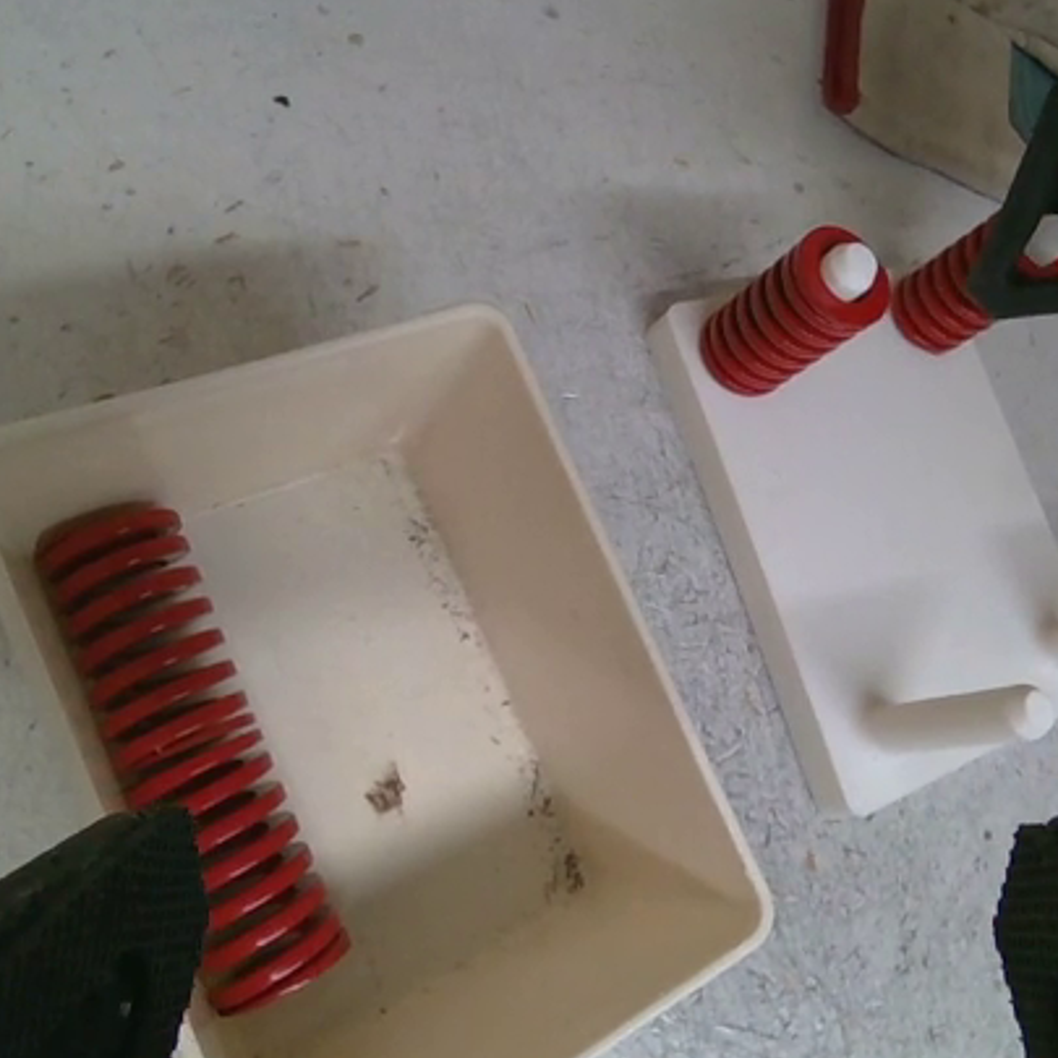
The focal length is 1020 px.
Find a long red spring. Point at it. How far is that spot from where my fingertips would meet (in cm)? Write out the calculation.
Where the fingertips would meet: pixel (614, 877), depth ≈ 9.5 cm
Long red spring: pixel (176, 722), depth ≈ 20.7 cm
Forward = object depth - fingertip depth = 20.7 - 9.5 = 11.2 cm
Right of the fingertips ≈ -8.9 cm
Down from the fingertips ≈ 0.8 cm
Distance = sqrt(forward^2 + right^2 + down^2) = sqrt(11.2^2 + (-8.9)^2 + 0.8^2) = 14.3 cm
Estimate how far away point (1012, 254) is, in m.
0.28
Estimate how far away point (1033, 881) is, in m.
0.09
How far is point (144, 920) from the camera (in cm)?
8.3
